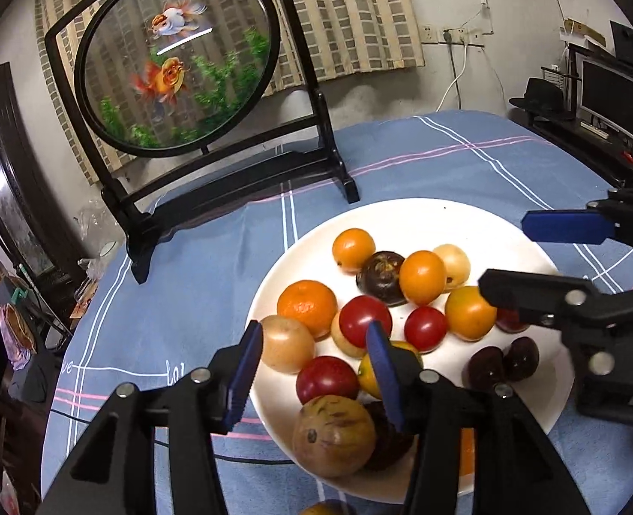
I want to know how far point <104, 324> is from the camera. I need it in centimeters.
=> 27.1 centimeters.
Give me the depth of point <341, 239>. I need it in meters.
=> 0.224 meters.
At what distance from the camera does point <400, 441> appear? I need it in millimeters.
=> 111 millimeters.
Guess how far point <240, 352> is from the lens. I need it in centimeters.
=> 9.3 centimeters.
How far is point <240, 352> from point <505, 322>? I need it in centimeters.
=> 17.2 centimeters.
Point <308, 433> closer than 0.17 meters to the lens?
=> Yes.
